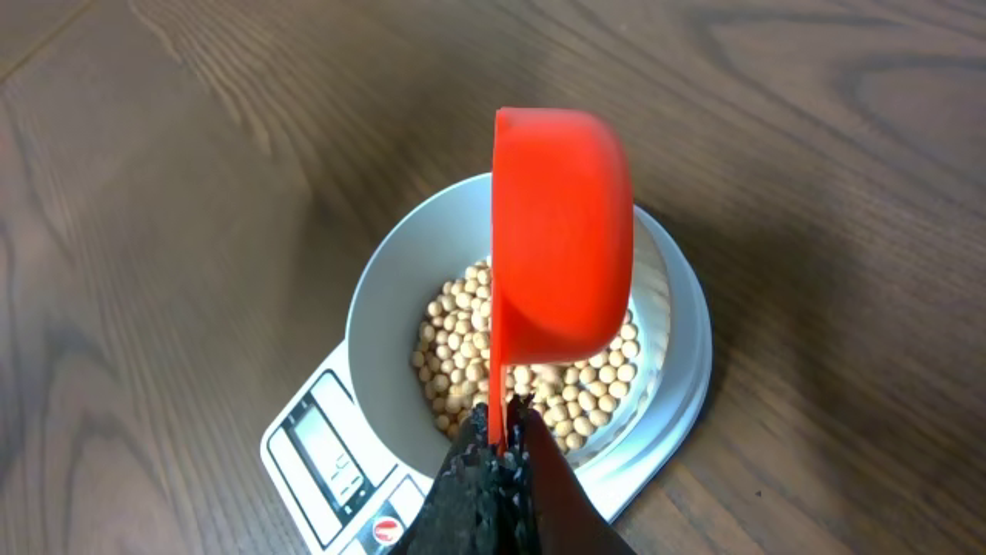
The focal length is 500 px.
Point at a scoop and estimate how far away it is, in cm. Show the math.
Position in the image: (563, 195)
Endpoints: (493, 278), (629, 280)
Apparent span = √((629 - 493)² + (280 - 278)²) = 136 px
Physical span ≈ 2.7 cm
Distance = focal length × physical span / apparent span = 500 × 2.7 / 136 = 9.9 cm
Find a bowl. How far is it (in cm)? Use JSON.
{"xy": [436, 241], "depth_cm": 21.5}
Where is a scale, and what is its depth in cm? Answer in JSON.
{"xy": [350, 492], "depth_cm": 23.4}
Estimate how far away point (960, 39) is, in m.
0.249
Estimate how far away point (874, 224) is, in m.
0.225
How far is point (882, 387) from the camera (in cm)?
19.9
